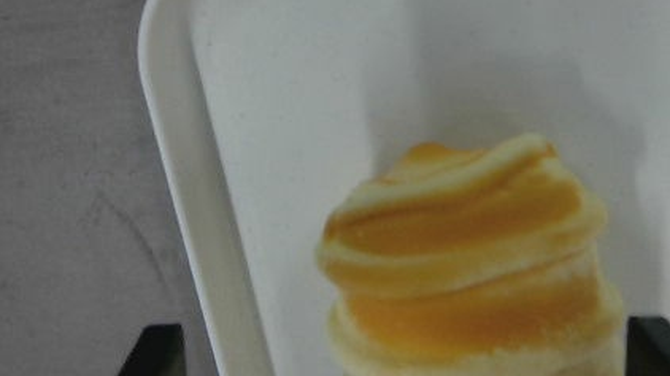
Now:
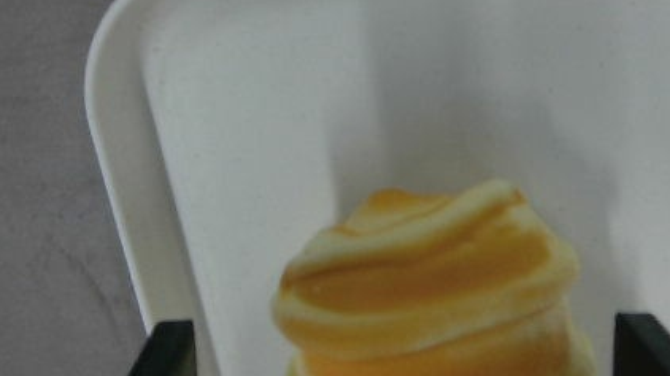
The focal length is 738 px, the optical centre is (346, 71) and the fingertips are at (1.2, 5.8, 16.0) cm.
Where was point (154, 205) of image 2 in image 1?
[201, 161]
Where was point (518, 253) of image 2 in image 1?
[550, 200]
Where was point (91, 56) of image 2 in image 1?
[143, 19]
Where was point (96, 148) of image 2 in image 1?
[148, 107]
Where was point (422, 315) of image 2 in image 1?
[460, 258]
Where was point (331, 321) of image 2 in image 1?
[372, 263]
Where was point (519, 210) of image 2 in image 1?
[551, 162]
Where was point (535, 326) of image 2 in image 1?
[567, 269]
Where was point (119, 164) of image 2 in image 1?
[169, 122]
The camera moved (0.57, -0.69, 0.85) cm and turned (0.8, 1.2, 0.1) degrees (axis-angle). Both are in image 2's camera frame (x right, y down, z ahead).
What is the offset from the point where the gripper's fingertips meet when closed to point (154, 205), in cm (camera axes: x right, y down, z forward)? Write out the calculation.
Match in image 1: (201, 161)
Lens distortion: small
Without the rotation = (201, 161) rotated by (-0.8, -1.2, -0.1) degrees = (185, 172)
Disparity in y = 172 - 205 = -33 px
Pixels from centre = 172 - 71 = 101 px
Depth = (focal length * move down - pixels from centre * move ahead) / disparity = (738 * (-0.69) - 101 * 0.85) / (-33) = (-509.22 - 85.85) / (-33) = -595.07 / (-33) = 18.0 cm
Right of the camera = (x - centre x) * depth / focal length = (154 - 346) * 18.0 / 738 = -4.7 cm
Down from the camera = (y - centre y) * depth / focal length = (205 - 71) * 18.0 / 738 = 3.3 cm
Offset = (right, down, depth) - fingertips = (-4.7, 3.3, 18.0) - (1.2, 5.8, 16.0) = (-5.9, -2.5, 2.0) cm
Between the fingers? no
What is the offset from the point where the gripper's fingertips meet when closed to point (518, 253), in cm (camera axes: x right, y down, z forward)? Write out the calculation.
Match in image 1: (550, 200)
Lens distortion: small
Without the rotation = (550, 200) rotated by (-0.8, -1.2, -0.1) degrees = (534, 210)
Disparity in y = 210 - 253 = -43 px
Pixels from centre = 210 - 71 = 139 px
Depth = (focal length * move down - pixels from centre * move ahead) / disparity = (738 * (-0.69) - 139 * 0.85) / (-43) = (-509.22 - 118.15) / (-43) = -627.37 / (-43) = 14.6 cm
Right of the camera = (x - centre x) * depth / focal length = (518 - 346) * 14.6 / 738 = 3.4 cm
Down from the camera = (y - centre y) * depth / focal length = (253 - 71) * 14.6 / 738 = 3.6 cm
Offset = (right, down, depth) - fingertips = (3.4, 3.6, 14.6) - (1.2, 5.8, 16.0) = (2.2, -2.2, -1.4) cm
Between the fingers? no
